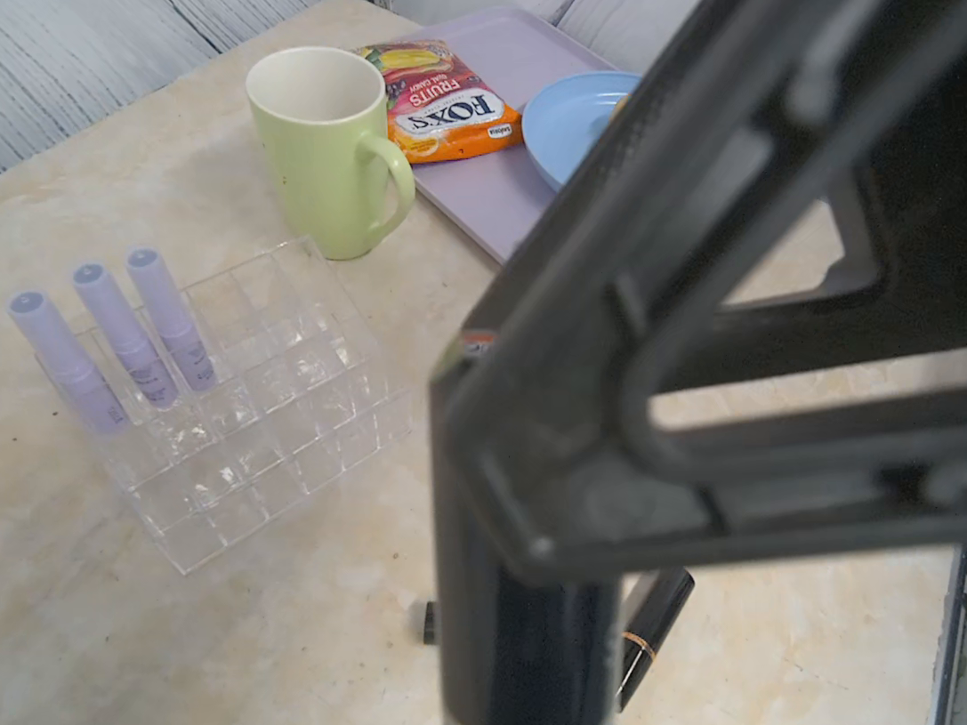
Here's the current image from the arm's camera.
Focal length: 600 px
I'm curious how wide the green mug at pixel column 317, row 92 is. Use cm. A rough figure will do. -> Approximately 7 centimetres.
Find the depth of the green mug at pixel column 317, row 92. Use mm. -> Approximately 396 millimetres.
